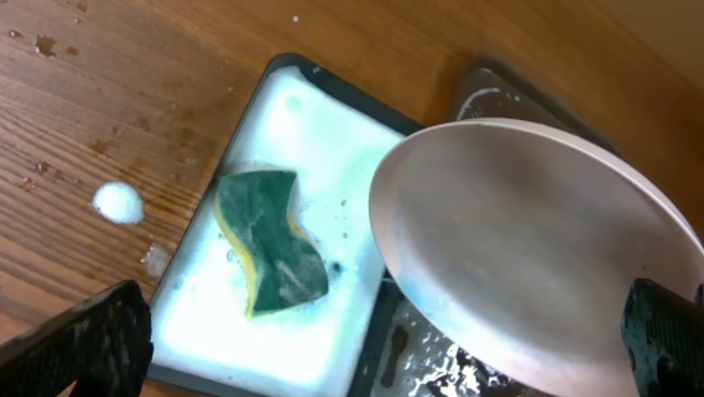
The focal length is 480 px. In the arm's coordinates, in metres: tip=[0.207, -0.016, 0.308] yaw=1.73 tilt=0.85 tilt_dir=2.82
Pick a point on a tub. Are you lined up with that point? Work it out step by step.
Tub: pixel (196, 298)
Going straight down, the gripper lands at: (191, 276)
Gap right in the picture ≈ 0.006 m
Gap up in the picture ≈ -0.016 m
Picture right, in the arm's axes = (cos(yaw), sin(yaw)) = (cos(1.73), sin(1.73)) = (-0.159, 0.987)
Picture up, in the arm's axes = (-sin(yaw), cos(yaw)) = (-0.987, -0.159)
Move = gap right · picture right + gap up · picture up = 0.006 · (-0.159, 0.987) + (-0.016) · (-0.987, -0.159) = (0.015, 0.008) m
Target = tip + move = (0.207, -0.016) + (0.015, 0.008) = (0.222, -0.008) m
Distance to move = √(0.015² + 0.008²) = 0.017 m
Lined up (within 0.02 m)? 0.017 < 0.02, so yes
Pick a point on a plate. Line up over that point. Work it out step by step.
Plate: pixel (548, 255)
Going straight down, the gripper lands at: (191, 276)
Gap right in the picture ≈ 0.145 m
Gap up in the picture ≈ 0.014 m
Picture right, in the arm's axes = (cos(yaw), sin(yaw)) = (cos(1.73), sin(1.73)) = (-0.159, 0.987)
Picture up, in the arm's axes = (-sin(yaw), cos(yaw)) = (-0.987, -0.159)
Move = gap right · picture right + gap up · picture up = 0.145 · (-0.159, 0.987) + 0.014 · (-0.987, -0.159) = (-0.037, 0.141) m
Target = tip + move = (0.207, -0.016) + (-0.037, 0.141) = (0.170, 0.125) m
Distance to move = √((-0.037)² + 0.141²) = 0.146 m
Lined up before moving (within 0.02 m)? 0.146 ≥ 0.02, so no
